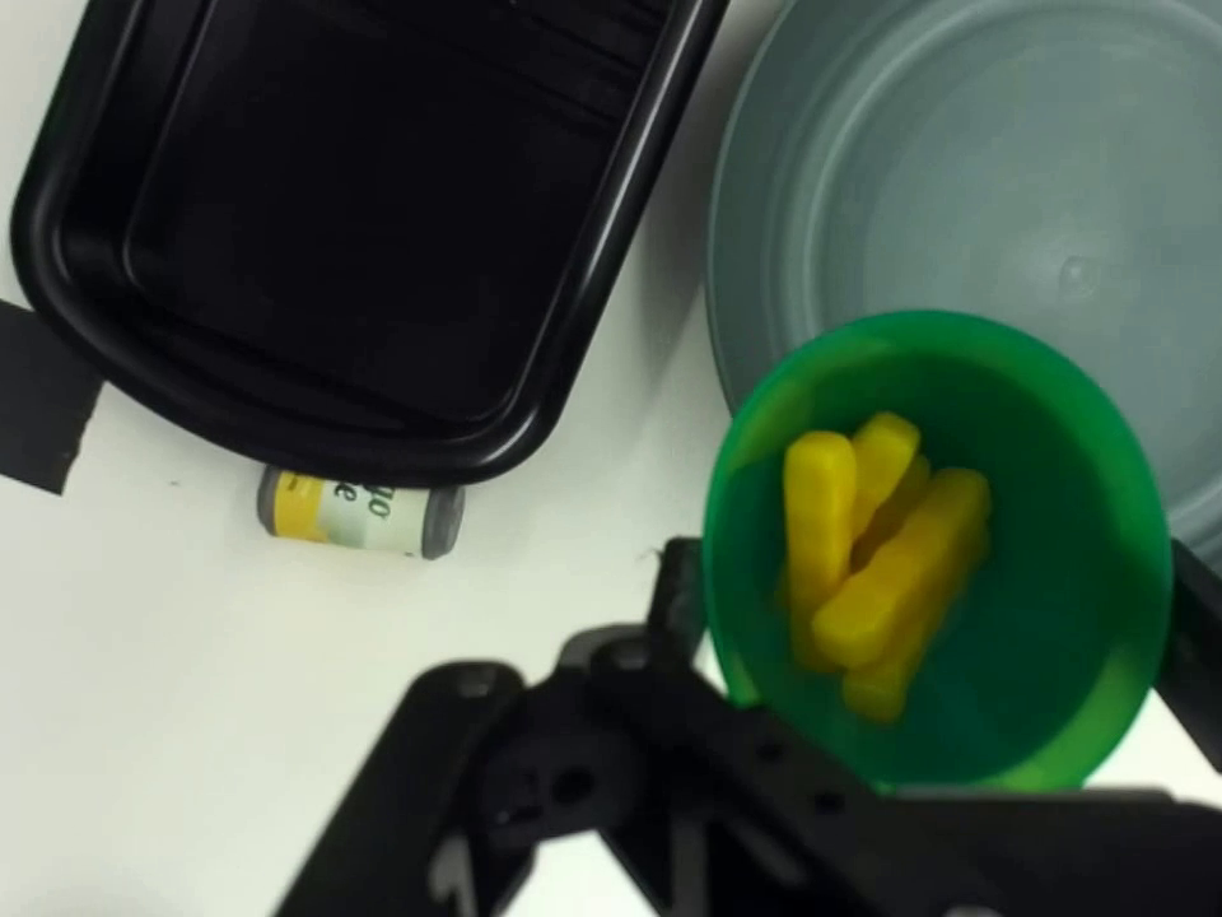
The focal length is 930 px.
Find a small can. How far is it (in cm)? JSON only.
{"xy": [345, 513], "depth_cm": 27.2}
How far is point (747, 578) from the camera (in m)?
0.17
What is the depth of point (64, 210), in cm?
25.4
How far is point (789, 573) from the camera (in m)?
0.17
